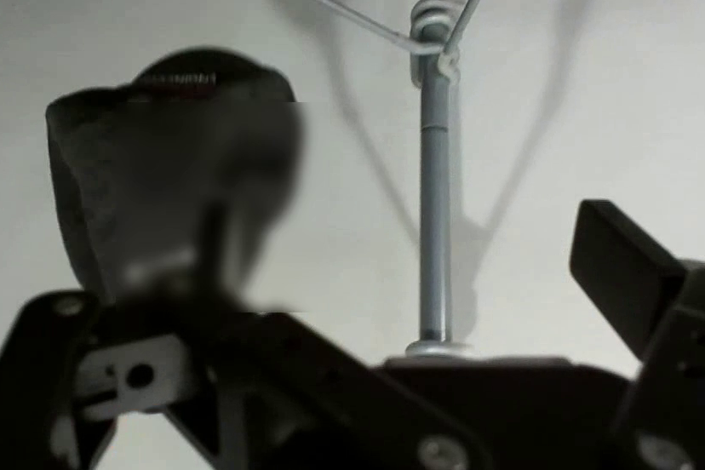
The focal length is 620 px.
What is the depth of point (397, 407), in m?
0.07
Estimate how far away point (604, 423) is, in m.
0.08
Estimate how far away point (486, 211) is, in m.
0.72
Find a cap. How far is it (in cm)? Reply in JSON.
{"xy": [170, 176], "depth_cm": 29.0}
